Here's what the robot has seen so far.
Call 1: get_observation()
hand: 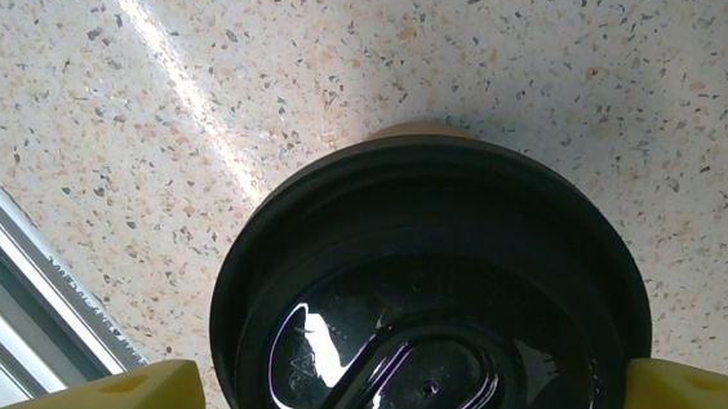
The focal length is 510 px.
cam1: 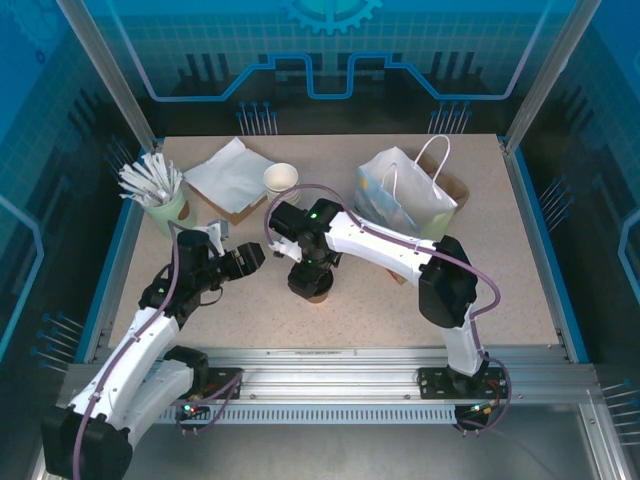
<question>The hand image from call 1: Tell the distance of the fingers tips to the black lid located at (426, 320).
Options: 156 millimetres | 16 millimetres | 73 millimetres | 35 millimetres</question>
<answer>16 millimetres</answer>
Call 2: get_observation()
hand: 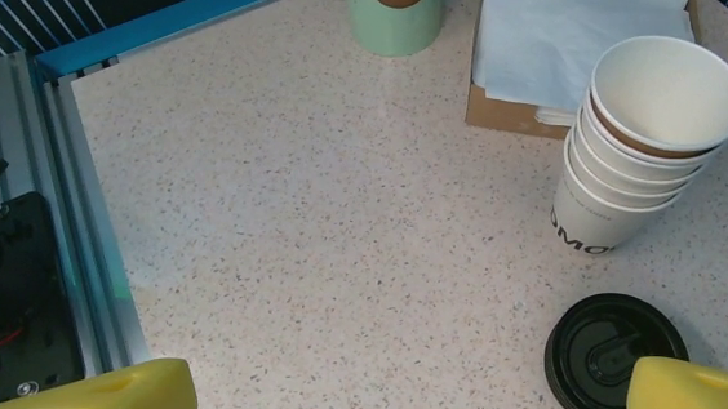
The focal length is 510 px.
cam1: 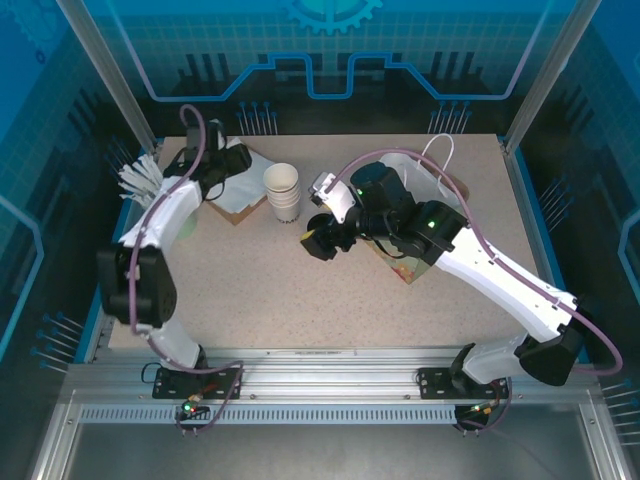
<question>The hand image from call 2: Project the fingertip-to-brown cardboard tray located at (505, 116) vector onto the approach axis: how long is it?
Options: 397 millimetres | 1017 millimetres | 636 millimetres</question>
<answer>397 millimetres</answer>
